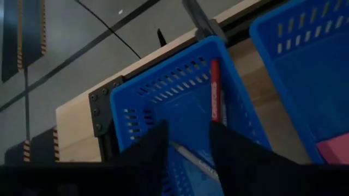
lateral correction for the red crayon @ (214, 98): Right.
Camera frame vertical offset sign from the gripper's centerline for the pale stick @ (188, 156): Down.
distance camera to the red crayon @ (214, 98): 141 millimetres.
